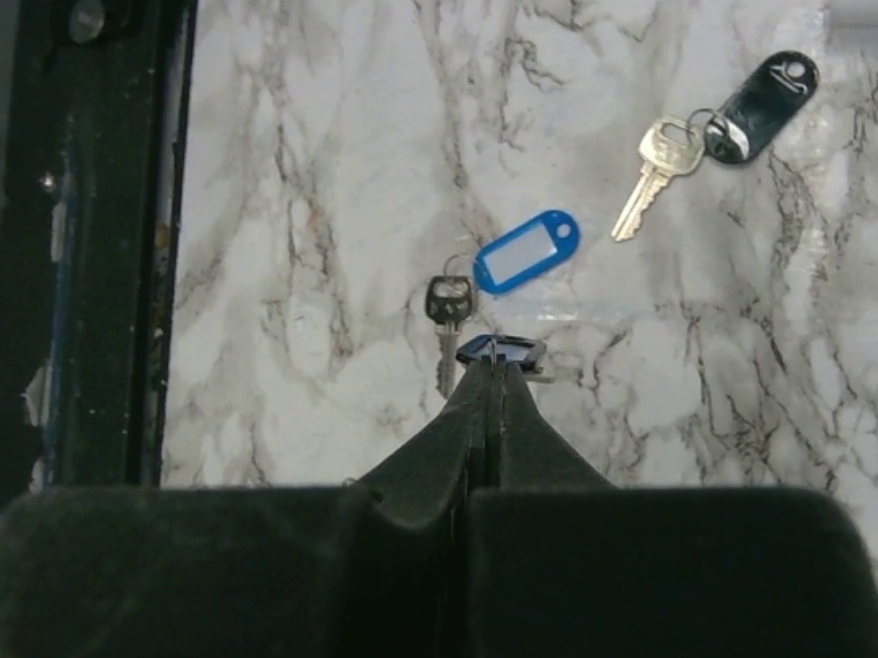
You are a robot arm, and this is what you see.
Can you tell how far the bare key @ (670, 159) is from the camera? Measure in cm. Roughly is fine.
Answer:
I'd estimate 25 cm.
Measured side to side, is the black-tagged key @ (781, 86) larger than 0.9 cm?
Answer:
Yes.
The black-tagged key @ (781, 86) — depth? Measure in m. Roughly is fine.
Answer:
0.23 m from the camera.
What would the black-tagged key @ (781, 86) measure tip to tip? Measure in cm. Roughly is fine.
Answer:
My estimate is 5 cm.
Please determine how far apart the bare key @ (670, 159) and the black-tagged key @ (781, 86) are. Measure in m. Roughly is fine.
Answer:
Approximately 0.05 m.
